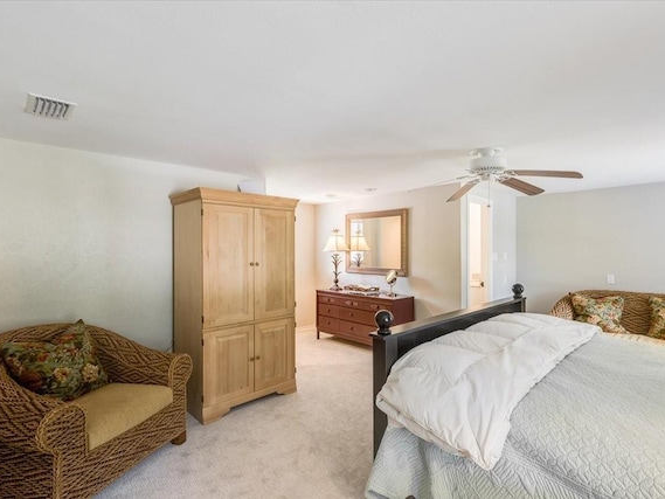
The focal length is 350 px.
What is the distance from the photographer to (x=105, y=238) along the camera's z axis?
2996mm

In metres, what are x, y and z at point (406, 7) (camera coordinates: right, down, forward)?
(0.25, -0.81, 1.17)

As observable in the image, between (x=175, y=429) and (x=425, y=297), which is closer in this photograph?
(x=175, y=429)

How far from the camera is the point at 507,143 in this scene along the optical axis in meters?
2.62

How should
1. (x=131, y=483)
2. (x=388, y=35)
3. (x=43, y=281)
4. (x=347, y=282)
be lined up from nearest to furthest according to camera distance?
(x=388, y=35) → (x=131, y=483) → (x=43, y=281) → (x=347, y=282)

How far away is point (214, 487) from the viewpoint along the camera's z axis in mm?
2100

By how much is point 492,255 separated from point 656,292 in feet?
6.06

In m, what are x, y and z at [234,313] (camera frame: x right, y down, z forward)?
(-0.86, 0.57, 3.10)

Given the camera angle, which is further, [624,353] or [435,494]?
[624,353]

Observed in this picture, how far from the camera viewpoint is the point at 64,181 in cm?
281

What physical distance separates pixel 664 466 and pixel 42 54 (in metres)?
2.81

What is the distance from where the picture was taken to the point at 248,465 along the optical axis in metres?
2.31

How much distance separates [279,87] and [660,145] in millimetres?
2956

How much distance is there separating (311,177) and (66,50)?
2.49m

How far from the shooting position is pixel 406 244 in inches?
190

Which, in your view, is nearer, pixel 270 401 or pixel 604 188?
pixel 270 401

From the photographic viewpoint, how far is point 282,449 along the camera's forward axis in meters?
2.48

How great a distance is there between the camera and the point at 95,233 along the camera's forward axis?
9.67 ft

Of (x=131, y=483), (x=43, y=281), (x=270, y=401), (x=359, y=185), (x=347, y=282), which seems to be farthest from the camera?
(x=347, y=282)

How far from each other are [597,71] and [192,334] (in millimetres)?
3239

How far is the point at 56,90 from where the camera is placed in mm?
1827

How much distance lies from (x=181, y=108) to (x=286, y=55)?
0.87 m

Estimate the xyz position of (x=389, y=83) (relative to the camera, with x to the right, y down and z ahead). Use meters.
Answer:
(0.28, -0.81, 1.71)
